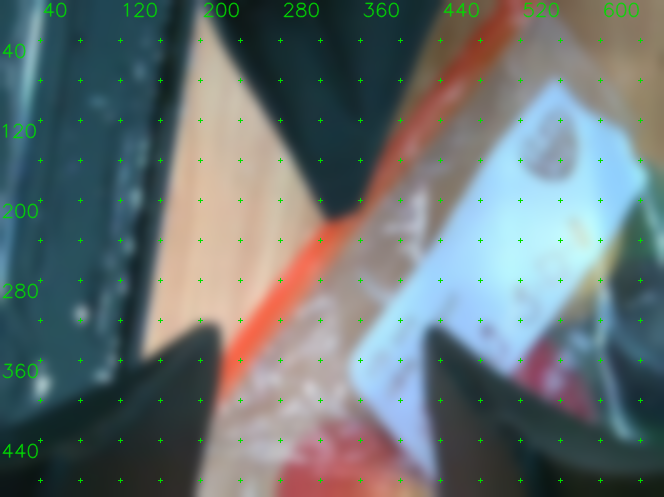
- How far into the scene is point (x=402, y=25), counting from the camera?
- 0.158 m
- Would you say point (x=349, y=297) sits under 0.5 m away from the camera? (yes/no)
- yes
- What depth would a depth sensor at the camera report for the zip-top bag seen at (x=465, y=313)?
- 0.197 m
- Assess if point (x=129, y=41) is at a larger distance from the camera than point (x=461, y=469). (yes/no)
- yes
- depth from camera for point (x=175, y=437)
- 0.110 m
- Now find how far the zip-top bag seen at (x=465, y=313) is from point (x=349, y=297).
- 0.048 m
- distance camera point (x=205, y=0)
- 0.147 m
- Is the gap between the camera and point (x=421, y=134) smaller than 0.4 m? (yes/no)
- yes
